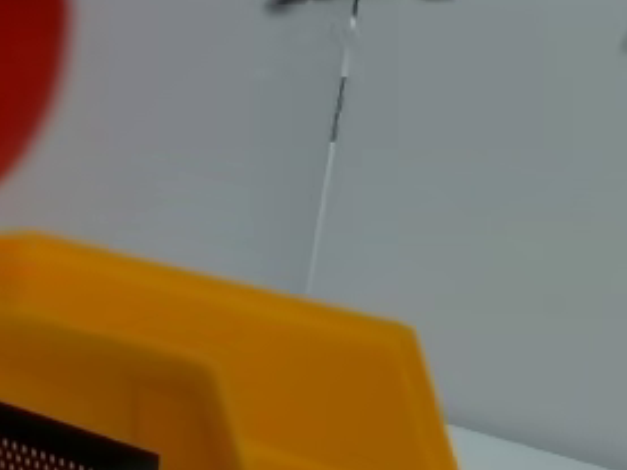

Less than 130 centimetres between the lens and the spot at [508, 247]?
yep

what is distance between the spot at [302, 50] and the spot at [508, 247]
17.6 centimetres

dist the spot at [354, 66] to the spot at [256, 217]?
12.5 centimetres

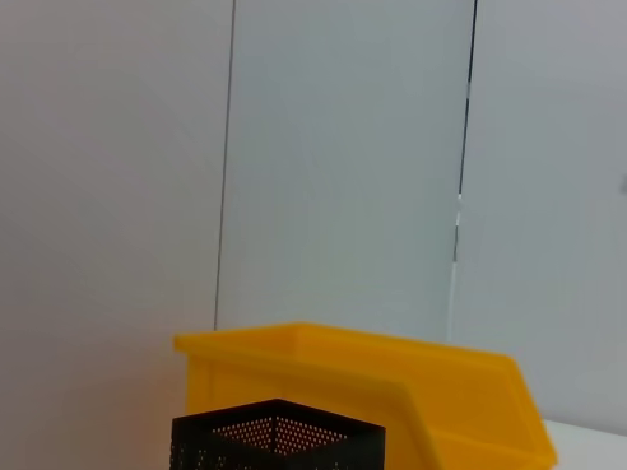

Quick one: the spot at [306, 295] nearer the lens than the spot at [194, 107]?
nope

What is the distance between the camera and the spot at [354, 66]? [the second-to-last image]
89.2 centimetres

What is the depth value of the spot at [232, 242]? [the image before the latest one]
82.5 centimetres

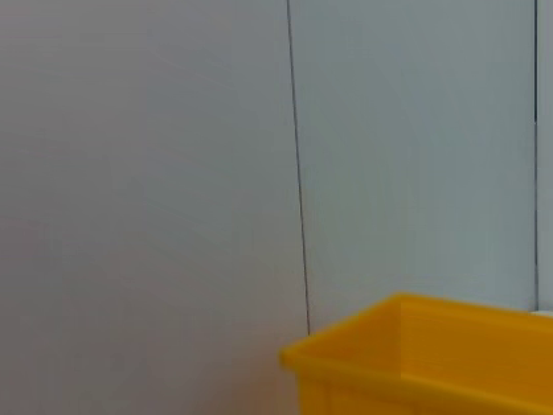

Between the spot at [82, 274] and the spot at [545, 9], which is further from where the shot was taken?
the spot at [545, 9]

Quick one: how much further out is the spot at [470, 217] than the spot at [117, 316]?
30.8 centimetres

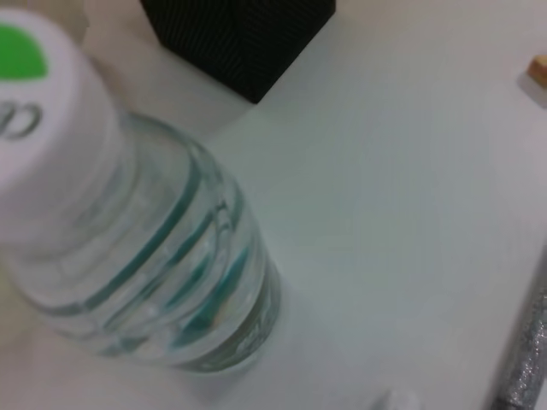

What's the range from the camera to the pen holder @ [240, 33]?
23.0 centimetres

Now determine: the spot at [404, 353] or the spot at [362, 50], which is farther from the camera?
the spot at [362, 50]

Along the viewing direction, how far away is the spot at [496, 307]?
22.5 centimetres

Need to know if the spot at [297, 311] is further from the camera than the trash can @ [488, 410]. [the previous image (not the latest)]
yep

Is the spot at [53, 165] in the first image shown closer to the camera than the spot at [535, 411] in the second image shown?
nope

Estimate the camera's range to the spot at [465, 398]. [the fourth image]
21.4 centimetres

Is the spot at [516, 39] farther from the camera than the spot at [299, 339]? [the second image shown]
yep

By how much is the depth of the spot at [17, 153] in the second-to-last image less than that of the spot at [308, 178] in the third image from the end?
29.1 centimetres

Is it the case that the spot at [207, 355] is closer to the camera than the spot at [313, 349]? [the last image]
yep

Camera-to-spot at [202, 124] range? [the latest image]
27.3 centimetres

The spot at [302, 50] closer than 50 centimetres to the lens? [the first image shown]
nope

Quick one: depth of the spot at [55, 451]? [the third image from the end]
50.8 centimetres

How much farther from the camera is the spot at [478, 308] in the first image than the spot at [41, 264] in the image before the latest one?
44.1 centimetres

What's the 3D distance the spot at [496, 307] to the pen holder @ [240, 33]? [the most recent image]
16.2 centimetres

